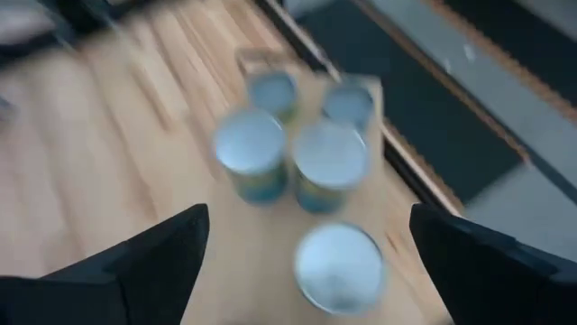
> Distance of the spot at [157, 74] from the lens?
60.9 cm
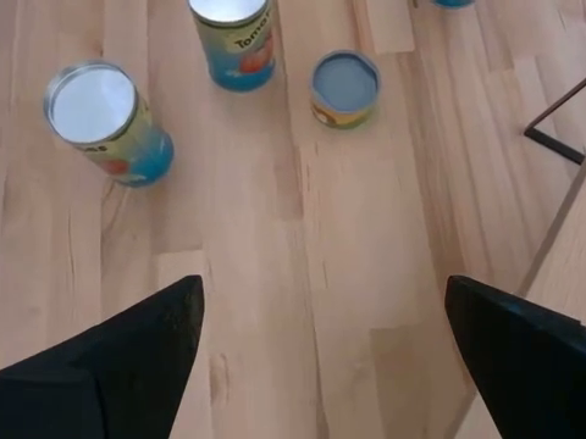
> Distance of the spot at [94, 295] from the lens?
35.0 cm
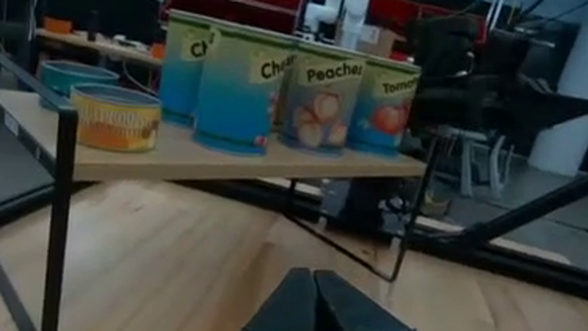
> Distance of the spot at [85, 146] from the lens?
34.1 cm
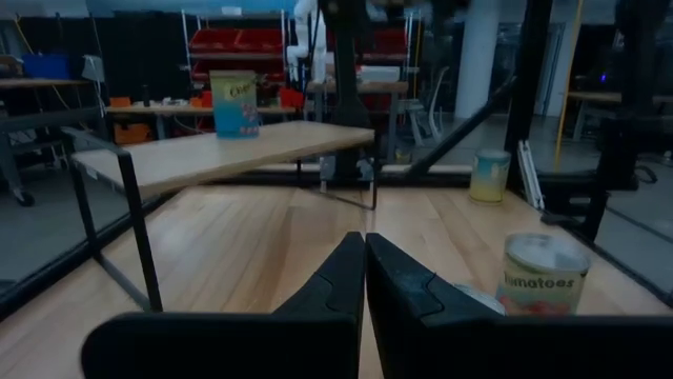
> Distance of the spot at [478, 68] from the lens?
385.7 cm
